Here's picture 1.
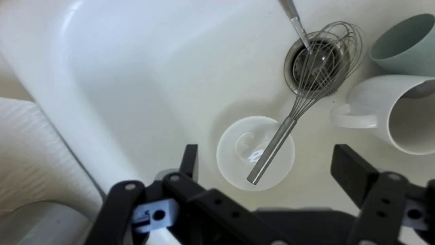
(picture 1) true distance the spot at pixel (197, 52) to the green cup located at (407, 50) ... 30.6 cm
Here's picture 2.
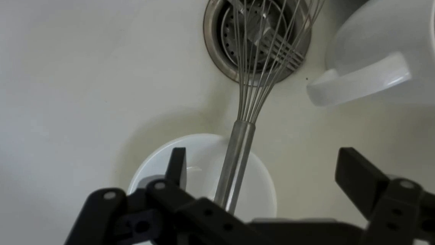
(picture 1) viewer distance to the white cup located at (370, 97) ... 34.7 cm
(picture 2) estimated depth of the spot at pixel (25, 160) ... 24.9 cm
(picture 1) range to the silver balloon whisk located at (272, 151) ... 43.0 cm
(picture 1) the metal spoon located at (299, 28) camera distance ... 40.1 cm
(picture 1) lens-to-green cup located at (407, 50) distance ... 34.8 cm
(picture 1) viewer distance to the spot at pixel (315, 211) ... 9.6 cm
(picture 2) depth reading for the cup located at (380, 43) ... 19.0 cm
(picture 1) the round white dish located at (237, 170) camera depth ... 44.8 cm
